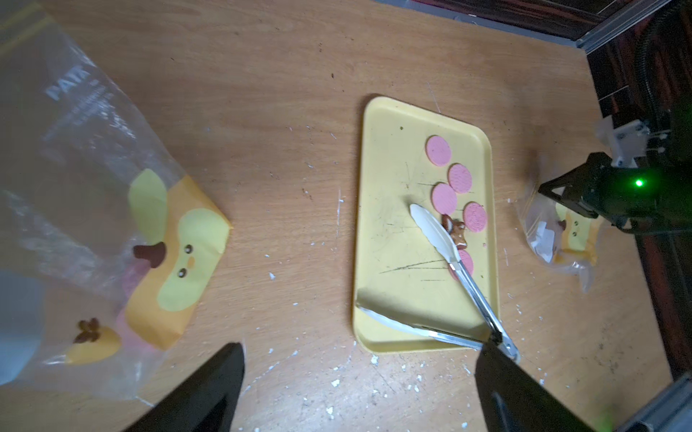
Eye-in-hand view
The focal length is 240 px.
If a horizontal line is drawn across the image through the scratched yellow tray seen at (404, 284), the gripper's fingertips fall below it.
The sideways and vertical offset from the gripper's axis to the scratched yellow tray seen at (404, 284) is 3 inches to the right and 5 inches down.
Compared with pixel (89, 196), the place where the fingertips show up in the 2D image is lower.
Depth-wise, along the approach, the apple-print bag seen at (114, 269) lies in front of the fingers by 3 inches.
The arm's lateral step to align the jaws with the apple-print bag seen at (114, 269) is 6 inches to the left.
